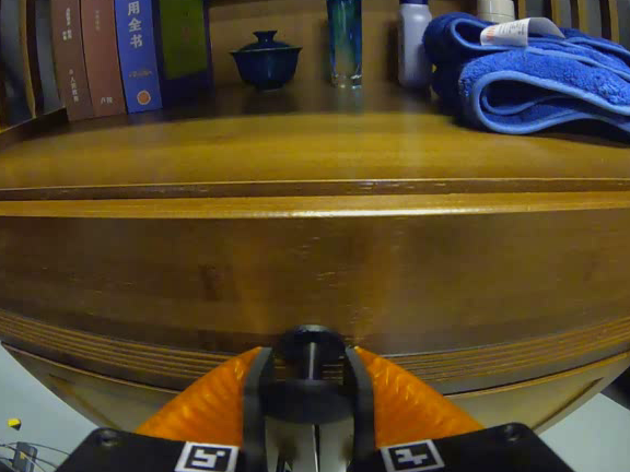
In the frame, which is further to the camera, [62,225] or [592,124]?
[592,124]

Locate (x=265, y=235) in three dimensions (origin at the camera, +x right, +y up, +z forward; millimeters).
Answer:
(-16, 0, 112)

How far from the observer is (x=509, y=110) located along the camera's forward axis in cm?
16.3

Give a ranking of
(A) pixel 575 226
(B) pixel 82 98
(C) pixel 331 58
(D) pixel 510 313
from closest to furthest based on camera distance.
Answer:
(A) pixel 575 226
(D) pixel 510 313
(B) pixel 82 98
(C) pixel 331 58

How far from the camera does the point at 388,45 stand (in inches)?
14.91

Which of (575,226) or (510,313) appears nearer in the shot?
(575,226)

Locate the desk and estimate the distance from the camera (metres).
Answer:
(303, 155), 0.142 metres

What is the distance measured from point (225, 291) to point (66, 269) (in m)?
0.07

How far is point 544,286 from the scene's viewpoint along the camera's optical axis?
0.12 meters

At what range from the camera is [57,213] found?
0.372 feet

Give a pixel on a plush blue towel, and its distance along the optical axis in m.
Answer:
(555, 84), 0.139 m

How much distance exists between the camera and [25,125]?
22.9 centimetres

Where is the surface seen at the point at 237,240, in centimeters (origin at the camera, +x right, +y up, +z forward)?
(-2.5, -0.2, 11.3)

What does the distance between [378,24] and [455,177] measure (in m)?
0.37

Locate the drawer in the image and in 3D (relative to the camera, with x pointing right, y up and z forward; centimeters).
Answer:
[325,275], at (0.3, -1.5, 11.9)

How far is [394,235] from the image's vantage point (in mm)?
110

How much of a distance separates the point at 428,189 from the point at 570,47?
0.16 metres

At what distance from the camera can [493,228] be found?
0.11 m

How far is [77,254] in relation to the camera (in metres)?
0.12

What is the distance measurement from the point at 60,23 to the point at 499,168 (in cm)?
39.0
